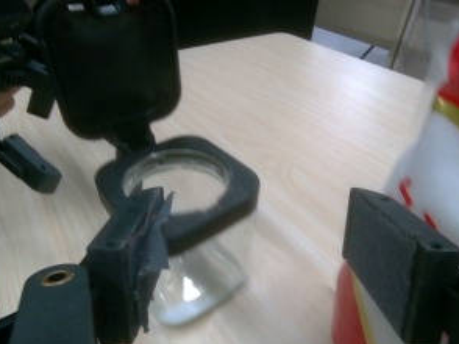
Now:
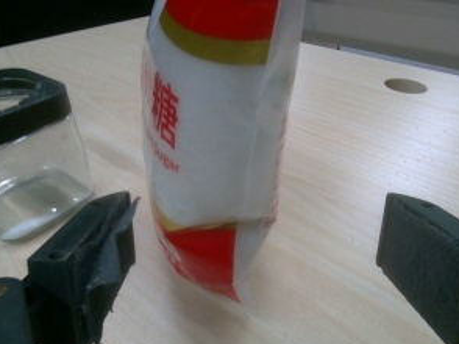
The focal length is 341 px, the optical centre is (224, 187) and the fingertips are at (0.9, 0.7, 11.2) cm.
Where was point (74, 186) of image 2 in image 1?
[235, 271]
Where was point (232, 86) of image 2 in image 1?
out of view
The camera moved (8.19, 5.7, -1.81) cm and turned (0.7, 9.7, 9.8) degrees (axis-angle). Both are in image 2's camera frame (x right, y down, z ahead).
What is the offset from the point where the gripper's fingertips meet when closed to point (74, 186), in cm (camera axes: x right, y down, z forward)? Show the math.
In image 1: (235, 271)
Lens distortion: small
Without the rotation = (235, 271) rotated by (-0.7, -9.7, -9.8) degrees = (192, 278)
Shift in x = 192 - 74 = 118 px
Pixels from centre = 192 - 224 = -32 px
Depth = (focal length * move right - pixels from centre * move ahead) / shift = (341 * 8.19 - (-32) * (-1.81)) / 118 = (2792.79 - 57.92) / 118 = 2734.87 / 118 = 23.2 cm
Right of the camera = (x - centre x) * depth / focal length = (74 - 224) * 23.2 / 341 = -10.2 cm
Down from the camera = (y - centre y) * depth / focal length = (186 - 187) * 23.2 / 341 = -0.1 cm
Offset = (right, down, depth) - fingertips = (-10.2, -0.1, 23.2) - (0.9, 0.7, 11.2) = (-11.1, -0.8, 12.0) cm
Would closing now pinch that exact spot? no
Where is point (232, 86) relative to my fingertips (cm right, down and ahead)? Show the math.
In image 1: out of view, so can't triangulate
Estimated depth ~ 10.2 cm
Right of the camera = (x - centre x) * depth / focal length = (232 - 224) * 10.2 / 341 = 0.2 cm
Down from the camera = (y - centre y) * depth / focal length = (86 - 187) * 10.2 / 341 = -3.0 cm
Offset = (right, down, depth) - fingertips = (0.2, -3.0, 10.2) - (0.9, 0.7, 11.2) = (-0.7, -3.7, -1.0) cm
Would closing now pinch that exact spot? no
